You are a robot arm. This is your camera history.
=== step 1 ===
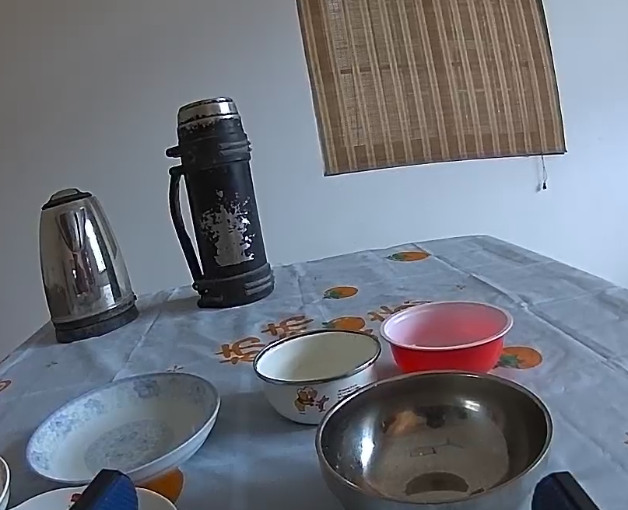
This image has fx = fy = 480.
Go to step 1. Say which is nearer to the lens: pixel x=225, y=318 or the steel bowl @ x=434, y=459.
steel bowl @ x=434, y=459
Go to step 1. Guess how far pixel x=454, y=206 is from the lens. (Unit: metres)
2.12
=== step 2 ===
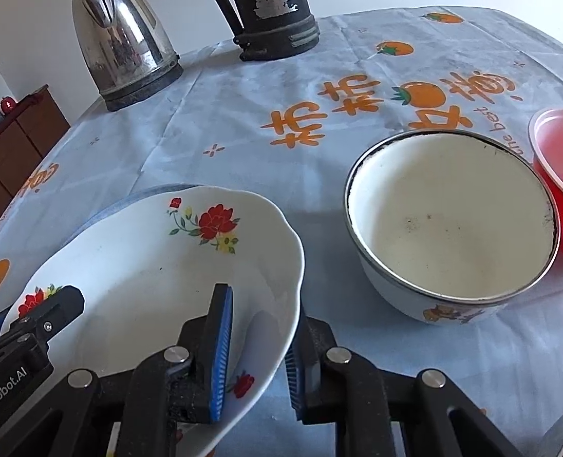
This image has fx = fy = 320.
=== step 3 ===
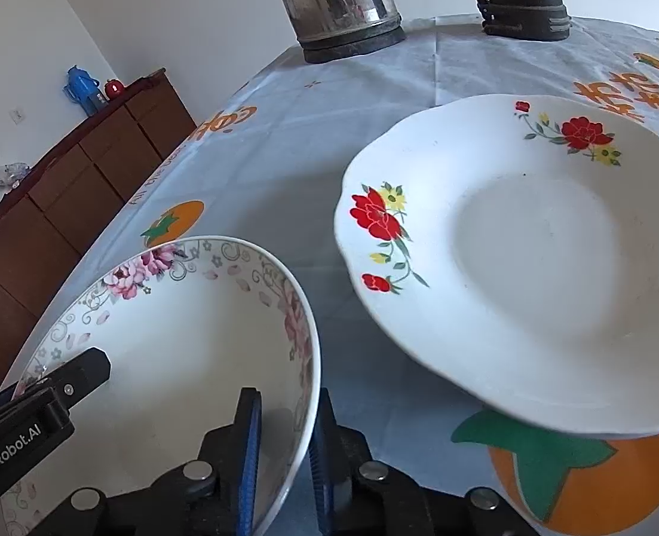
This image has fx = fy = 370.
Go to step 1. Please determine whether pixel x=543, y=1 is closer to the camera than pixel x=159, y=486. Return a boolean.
False
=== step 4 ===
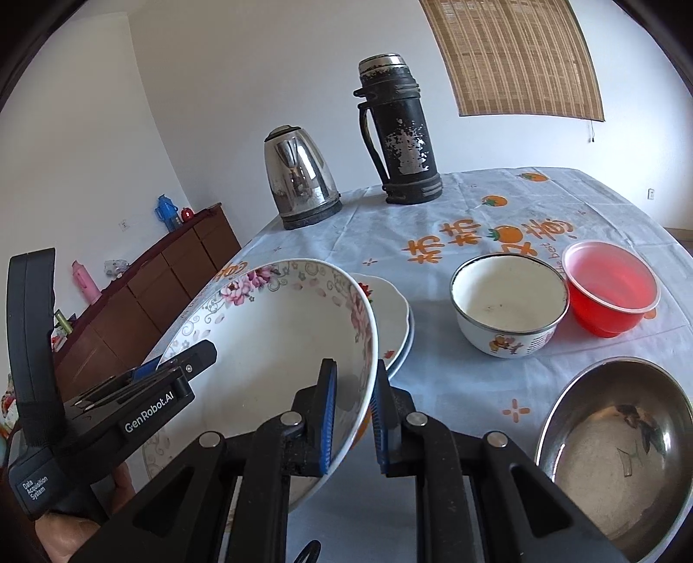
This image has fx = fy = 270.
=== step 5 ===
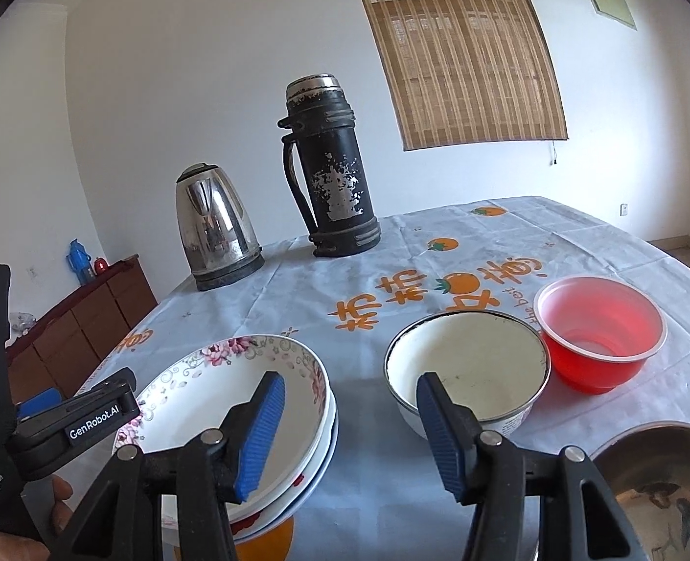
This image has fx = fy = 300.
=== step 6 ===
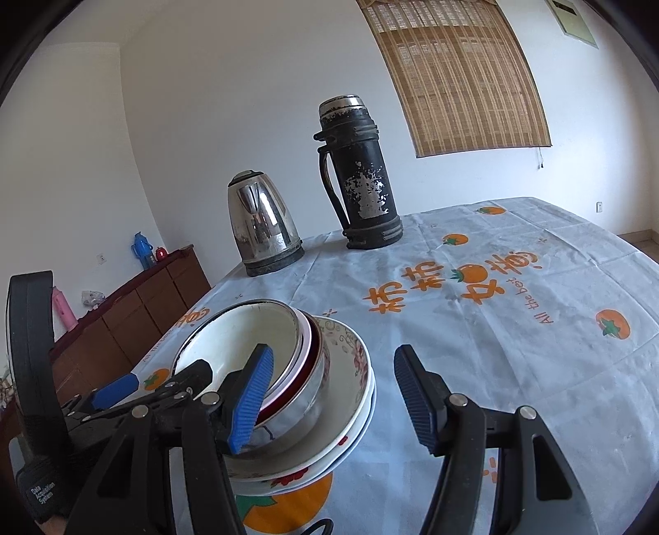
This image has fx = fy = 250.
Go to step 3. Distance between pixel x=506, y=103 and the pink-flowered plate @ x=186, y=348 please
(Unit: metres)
0.21
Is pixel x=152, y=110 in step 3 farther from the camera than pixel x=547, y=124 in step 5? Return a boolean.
True
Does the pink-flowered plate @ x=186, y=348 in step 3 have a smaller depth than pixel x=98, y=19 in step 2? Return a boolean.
True
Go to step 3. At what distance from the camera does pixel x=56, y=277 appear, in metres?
1.43
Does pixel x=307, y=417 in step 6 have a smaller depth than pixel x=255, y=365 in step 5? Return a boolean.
True
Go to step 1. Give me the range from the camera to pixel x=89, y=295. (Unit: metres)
0.74
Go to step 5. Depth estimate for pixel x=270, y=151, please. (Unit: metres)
1.69
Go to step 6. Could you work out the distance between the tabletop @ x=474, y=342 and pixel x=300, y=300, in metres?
0.27
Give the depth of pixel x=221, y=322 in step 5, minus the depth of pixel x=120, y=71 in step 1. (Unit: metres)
-1.49
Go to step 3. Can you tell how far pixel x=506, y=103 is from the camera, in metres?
0.17
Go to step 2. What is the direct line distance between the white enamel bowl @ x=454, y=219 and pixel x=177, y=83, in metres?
0.46
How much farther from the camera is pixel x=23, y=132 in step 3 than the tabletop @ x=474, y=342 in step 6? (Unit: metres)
1.29
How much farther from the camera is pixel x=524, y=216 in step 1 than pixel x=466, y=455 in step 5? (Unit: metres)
2.08
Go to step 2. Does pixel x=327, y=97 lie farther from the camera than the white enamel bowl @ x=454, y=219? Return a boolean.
True
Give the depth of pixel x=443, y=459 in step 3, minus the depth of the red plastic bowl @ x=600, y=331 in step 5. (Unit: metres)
-0.09
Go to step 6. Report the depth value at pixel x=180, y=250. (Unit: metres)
2.15
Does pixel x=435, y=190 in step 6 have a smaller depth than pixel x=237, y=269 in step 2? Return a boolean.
False
